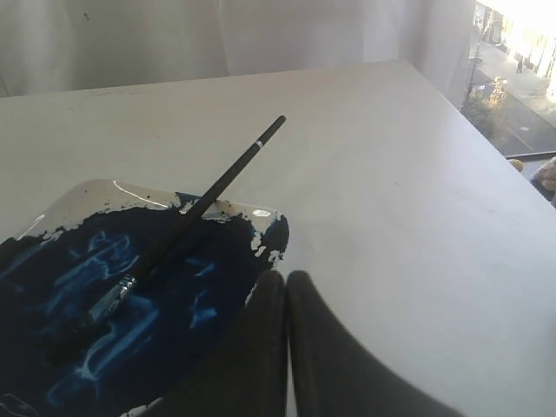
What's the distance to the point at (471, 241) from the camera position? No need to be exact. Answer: 36cm.
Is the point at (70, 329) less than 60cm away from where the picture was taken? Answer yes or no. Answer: Yes.
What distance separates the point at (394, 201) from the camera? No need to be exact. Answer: 41cm.
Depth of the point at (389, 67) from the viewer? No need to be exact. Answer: 70cm.
